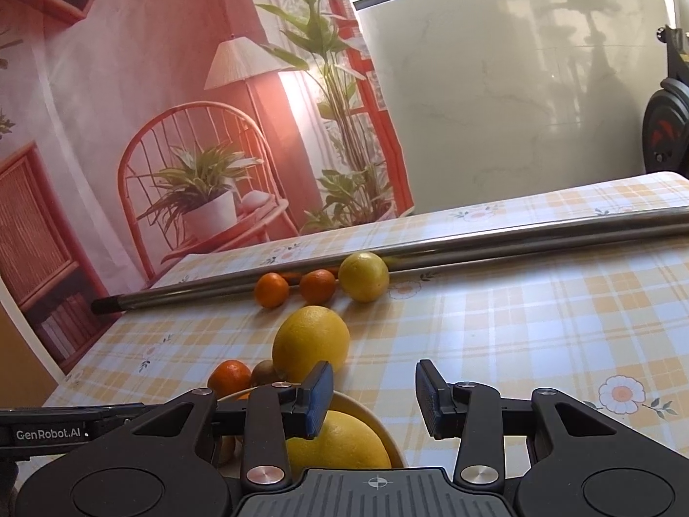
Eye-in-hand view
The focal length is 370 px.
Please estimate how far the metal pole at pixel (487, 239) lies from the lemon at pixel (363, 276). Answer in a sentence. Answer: The vector from the metal pole to the lemon has a length of 4.8 inches.
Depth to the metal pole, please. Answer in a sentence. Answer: The distance between the camera and the metal pole comes out to 13.0 inches.
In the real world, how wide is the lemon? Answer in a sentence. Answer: The span of the lemon from edge to edge is 1.8 inches.
